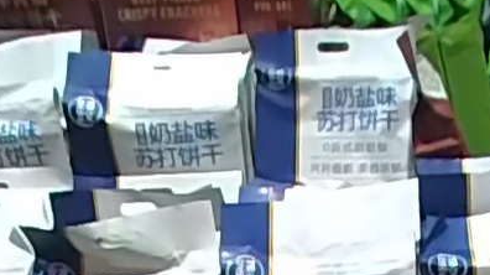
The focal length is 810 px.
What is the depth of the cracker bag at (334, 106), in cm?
113.8
